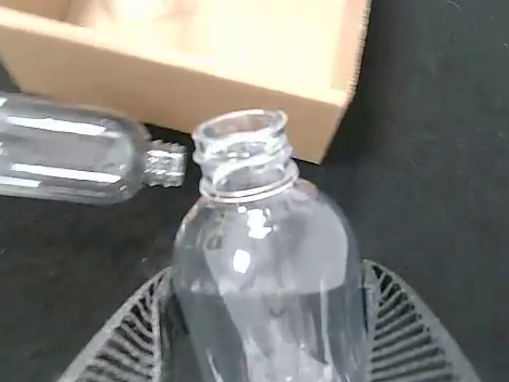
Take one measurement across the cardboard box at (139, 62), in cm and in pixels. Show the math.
True span ≈ 16.0 cm
Edges: (3, 62), (359, 62)
Apparent span = 359 - 3 = 356 px
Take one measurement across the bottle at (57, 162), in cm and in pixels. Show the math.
True span ≈ 4.0 cm
Edges: (53, 198), (64, 105)
Apparent span = √((64 - 53)² + (198 - 105)²) = 94 px
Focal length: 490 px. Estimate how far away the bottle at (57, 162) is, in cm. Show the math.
Depth = focal length × true span / apparent span = 490 × 4.0 / 94 = 20.9 cm
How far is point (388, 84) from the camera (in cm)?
27.4
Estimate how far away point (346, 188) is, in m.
0.246
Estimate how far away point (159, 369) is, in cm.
10.1
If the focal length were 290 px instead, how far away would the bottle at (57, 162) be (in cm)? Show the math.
Depth = focal length × true span / apparent span = 290 × 4.0 / 94 = 12.3 cm
